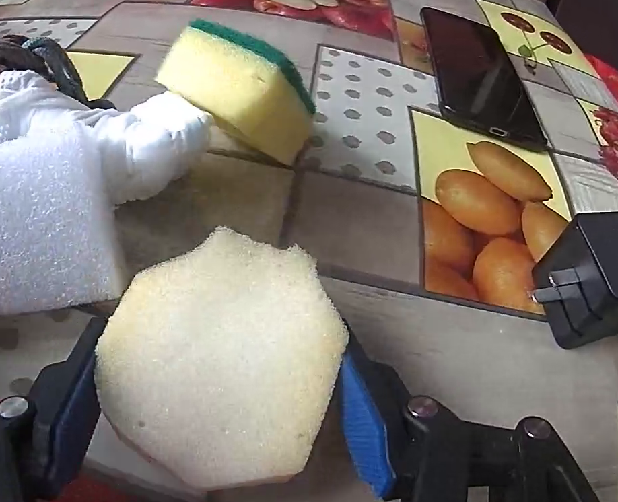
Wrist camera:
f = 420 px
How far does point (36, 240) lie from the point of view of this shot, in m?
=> 0.090
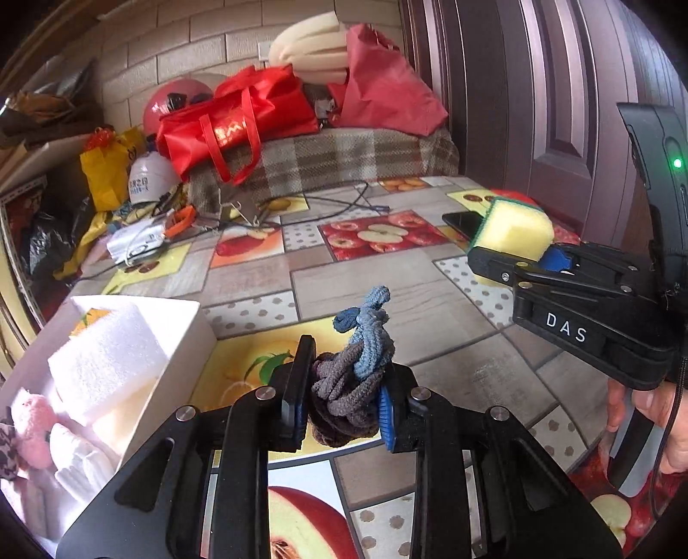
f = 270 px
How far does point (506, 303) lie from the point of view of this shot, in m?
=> 0.226
